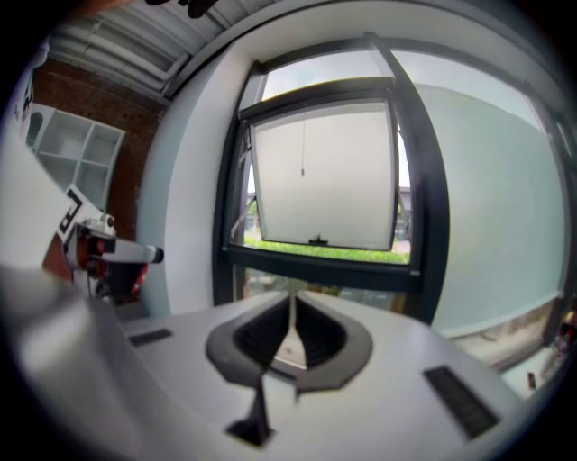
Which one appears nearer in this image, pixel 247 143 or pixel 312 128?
pixel 312 128

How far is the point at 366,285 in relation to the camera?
0.399 meters

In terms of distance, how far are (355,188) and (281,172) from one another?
17.02 inches

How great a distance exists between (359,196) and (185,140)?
34.87 inches

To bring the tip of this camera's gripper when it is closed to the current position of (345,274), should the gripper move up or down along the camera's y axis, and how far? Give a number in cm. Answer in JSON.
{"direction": "down", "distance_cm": 10.8}

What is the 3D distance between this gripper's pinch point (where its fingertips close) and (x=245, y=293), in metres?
0.905

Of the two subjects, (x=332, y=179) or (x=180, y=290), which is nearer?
(x=180, y=290)

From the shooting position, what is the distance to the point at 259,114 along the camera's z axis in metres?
0.623

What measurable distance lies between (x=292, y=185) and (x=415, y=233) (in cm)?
64.3

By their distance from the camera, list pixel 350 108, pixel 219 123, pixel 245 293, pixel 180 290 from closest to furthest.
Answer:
1. pixel 180 290
2. pixel 350 108
3. pixel 219 123
4. pixel 245 293

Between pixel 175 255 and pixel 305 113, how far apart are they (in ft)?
3.143

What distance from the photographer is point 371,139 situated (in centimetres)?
54.3

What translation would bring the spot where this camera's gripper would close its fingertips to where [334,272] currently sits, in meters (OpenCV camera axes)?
(0.154, 0.105, 0.337)

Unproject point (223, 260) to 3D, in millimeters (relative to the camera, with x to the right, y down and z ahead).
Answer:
(-371, 184, 679)

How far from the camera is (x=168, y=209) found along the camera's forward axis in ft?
1.435

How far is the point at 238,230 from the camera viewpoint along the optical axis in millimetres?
784

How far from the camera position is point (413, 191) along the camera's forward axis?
366 millimetres

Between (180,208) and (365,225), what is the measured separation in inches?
35.39

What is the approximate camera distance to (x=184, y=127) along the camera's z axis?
0.449m

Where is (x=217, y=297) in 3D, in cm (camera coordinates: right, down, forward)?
(-40.6, 39.0, 64.3)

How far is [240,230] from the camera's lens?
812mm

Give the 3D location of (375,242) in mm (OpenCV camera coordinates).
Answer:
(460, 86, 671)

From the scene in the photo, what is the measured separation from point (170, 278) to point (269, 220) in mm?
653

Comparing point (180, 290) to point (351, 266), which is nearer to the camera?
point (351, 266)

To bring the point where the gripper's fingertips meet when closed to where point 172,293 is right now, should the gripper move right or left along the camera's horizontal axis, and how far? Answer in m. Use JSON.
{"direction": "left", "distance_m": 0.509}

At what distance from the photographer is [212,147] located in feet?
1.968

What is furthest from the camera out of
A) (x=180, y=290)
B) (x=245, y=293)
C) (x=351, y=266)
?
(x=245, y=293)
